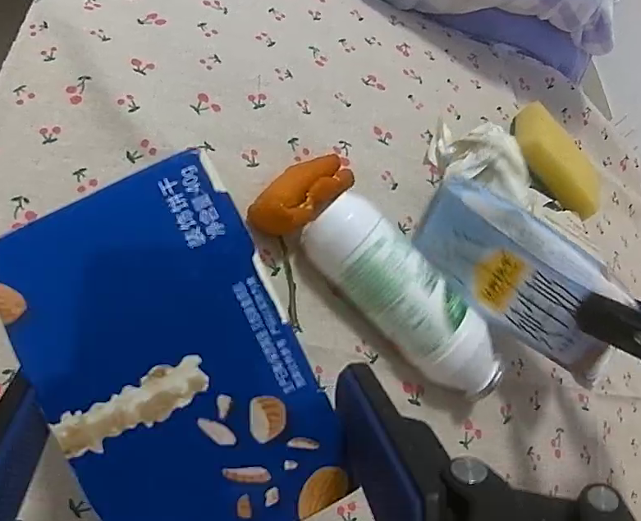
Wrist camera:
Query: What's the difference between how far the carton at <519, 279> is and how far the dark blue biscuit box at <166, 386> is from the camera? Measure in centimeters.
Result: Approximately 12.6 cm
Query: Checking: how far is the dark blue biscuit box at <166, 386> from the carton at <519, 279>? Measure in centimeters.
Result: Approximately 18.0 cm
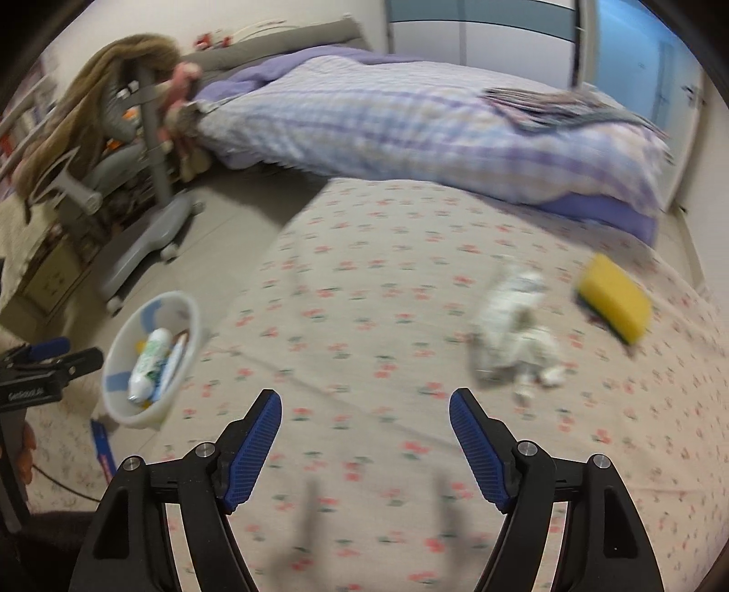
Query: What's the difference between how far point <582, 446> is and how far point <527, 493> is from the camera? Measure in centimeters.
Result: Approximately 9.8 cm
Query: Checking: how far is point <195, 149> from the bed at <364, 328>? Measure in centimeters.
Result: Approximately 150.3 cm
